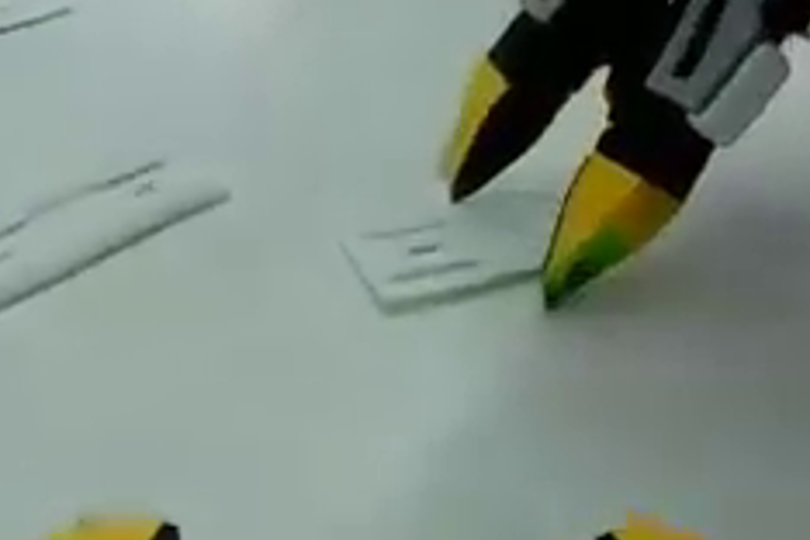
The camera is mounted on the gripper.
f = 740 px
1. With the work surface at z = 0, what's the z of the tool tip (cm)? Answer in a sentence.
I'd estimate 3.2 cm.
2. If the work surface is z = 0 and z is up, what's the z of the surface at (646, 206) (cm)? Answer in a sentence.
Its height is 4.1 cm.
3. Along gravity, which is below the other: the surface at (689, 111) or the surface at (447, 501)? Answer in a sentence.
It's the surface at (447, 501).
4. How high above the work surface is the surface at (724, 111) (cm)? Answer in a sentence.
It's 7.0 cm up.
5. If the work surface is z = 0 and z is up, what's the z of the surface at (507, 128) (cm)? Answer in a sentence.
Its height is 3.4 cm.
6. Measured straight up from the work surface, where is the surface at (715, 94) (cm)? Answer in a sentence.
It's 7.5 cm up.
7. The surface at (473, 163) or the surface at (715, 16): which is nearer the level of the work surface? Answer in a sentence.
It's the surface at (473, 163).
